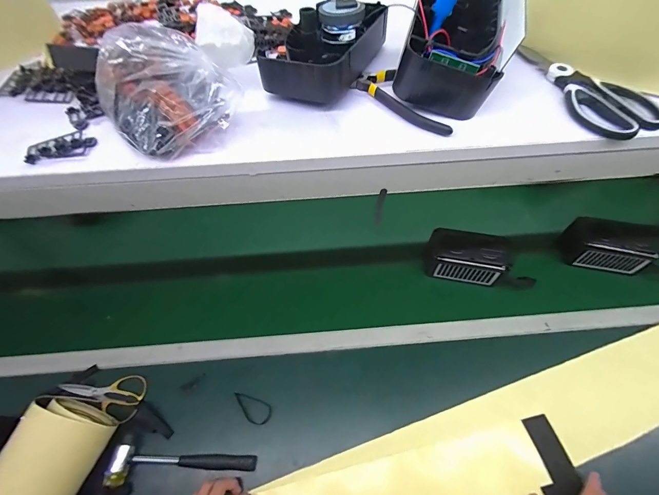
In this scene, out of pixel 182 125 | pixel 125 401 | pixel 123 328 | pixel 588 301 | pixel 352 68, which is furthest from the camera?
pixel 123 328

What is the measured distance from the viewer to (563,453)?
57.4cm

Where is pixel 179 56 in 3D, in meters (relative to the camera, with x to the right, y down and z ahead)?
(-0.143, -0.183, 0.306)

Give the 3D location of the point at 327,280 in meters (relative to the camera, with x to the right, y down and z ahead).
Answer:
(-0.006, 0.091, 0.874)

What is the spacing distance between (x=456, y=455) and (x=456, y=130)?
0.591 m

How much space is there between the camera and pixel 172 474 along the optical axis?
0.596 meters

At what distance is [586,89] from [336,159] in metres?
0.283

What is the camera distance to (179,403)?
2.123 feet

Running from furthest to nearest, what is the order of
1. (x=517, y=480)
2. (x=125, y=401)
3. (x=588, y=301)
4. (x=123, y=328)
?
(x=123, y=328)
(x=588, y=301)
(x=125, y=401)
(x=517, y=480)

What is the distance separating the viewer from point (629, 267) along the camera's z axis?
759 millimetres

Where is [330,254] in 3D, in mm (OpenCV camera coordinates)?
(3, 18, 819)

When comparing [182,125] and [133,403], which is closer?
[182,125]

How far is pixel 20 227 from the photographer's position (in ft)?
3.006

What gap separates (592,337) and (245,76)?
83.7 centimetres

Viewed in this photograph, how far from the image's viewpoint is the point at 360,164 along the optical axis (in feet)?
1.029

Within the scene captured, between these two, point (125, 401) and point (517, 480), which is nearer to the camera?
point (517, 480)

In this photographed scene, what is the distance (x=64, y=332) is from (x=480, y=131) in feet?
3.666

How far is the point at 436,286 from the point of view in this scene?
35.83 inches

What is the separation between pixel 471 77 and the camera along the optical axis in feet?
0.972

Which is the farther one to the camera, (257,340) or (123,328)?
(123,328)

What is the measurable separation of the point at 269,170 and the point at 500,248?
0.595 metres

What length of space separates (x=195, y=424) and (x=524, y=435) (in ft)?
2.061

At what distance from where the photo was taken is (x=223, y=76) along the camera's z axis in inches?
12.33
